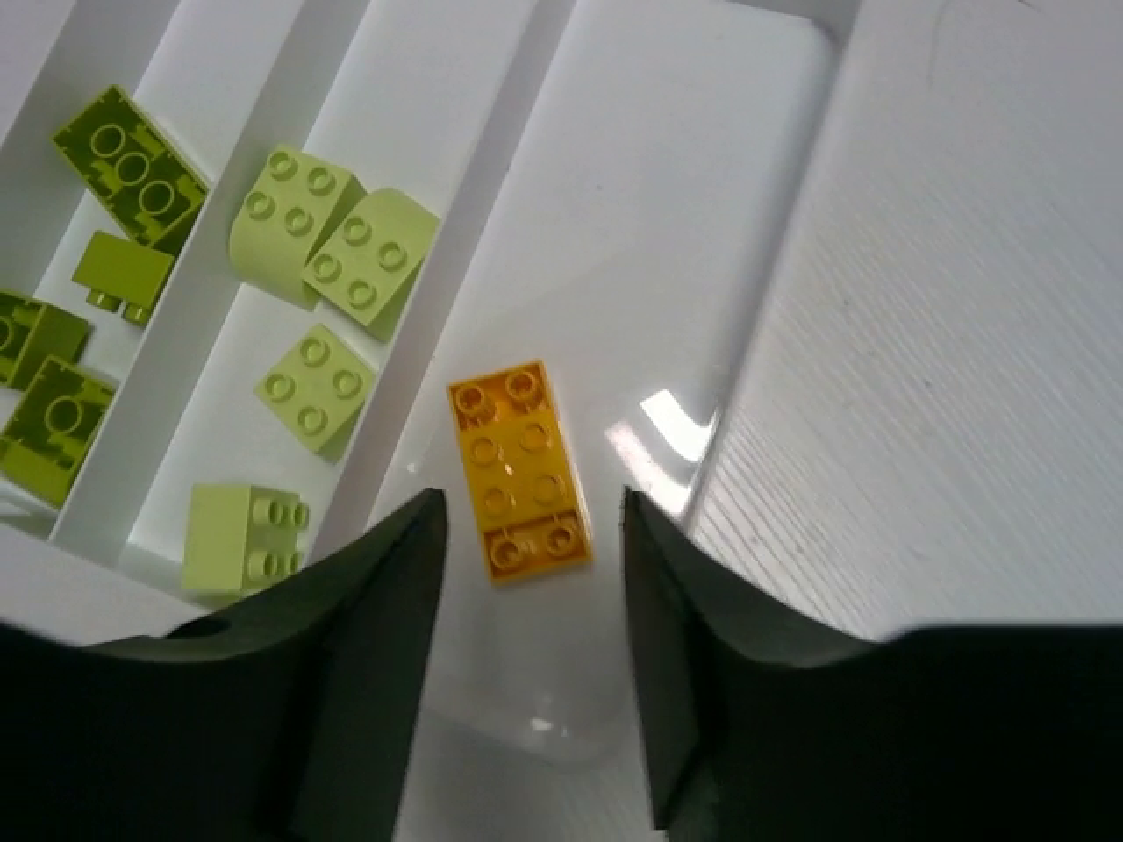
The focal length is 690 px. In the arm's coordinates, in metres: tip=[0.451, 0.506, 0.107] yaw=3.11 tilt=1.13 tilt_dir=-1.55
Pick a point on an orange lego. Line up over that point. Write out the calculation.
Orange lego: pixel (513, 448)
Spot straight below the gripper: (559, 534)
Offset right in the image ≈ -0.015 m
Offset up in the image ≈ 0.027 m
Image right, in the arm's axes = (cos(yaw), sin(yaw)) = (cos(3.11), sin(3.11)) = (-1.000, 0.032)
Image up, in the arm's axes = (-sin(yaw), cos(yaw)) = (-0.032, -1.000)
Move = offset right × image right + offset up × image up = -0.015 × (-1.000, 0.032) + 0.027 × (-0.032, -1.000) = (0.014, -0.027) m
Goal = tip + move = (0.451, 0.506) + (0.014, -0.027) = (0.465, 0.479) m
Distance to move = √(0.014² + (-0.027)²) = 0.030 m
Lined up already (within 0.02 m)? 0.030 ≥ 0.02, so no
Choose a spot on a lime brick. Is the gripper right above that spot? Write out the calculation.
Lime brick: pixel (364, 271)
Spot straight below the gripper: (559, 534)
Offset right in the image ≈ -0.066 m
Offset up in the image ≈ 0.086 m
Image right, in the arm's axes = (cos(yaw), sin(yaw)) = (cos(3.11), sin(3.11)) = (-1.000, 0.032)
Image up, in the arm's axes = (-sin(yaw), cos(yaw)) = (-0.032, -1.000)
Move = offset right × image right + offset up × image up = -0.066 × (-1.000, 0.032) + 0.086 × (-0.032, -1.000) = (0.063, -0.088) m
Goal = tip + move = (0.451, 0.506) + (0.063, -0.088) = (0.514, 0.418) m
Distance to move = √(0.063² + (-0.088)²) = 0.108 m
Lined up (within 0.02 m)? 0.108 ≥ 0.02, so no
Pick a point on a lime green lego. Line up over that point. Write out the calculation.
Lime green lego: pixel (302, 193)
Spot straight below the gripper: (559, 534)
Offset right in the image ≈ -0.090 m
Offset up in the image ≈ 0.115 m
Image right, in the arm's axes = (cos(yaw), sin(yaw)) = (cos(3.11), sin(3.11)) = (-1.000, 0.032)
Image up, in the arm's axes = (-sin(yaw), cos(yaw)) = (-0.032, -1.000)
Move = offset right × image right + offset up × image up = -0.090 × (-1.000, 0.032) + 0.115 × (-0.032, -1.000) = (0.086, -0.118) m
Goal = tip + move = (0.451, 0.506) + (0.086, -0.118) = (0.537, 0.388) m
Distance to move = √(0.086² + (-0.118)²) = 0.146 m
Lined up already (within 0.02 m)? 0.146 ≥ 0.02, so no
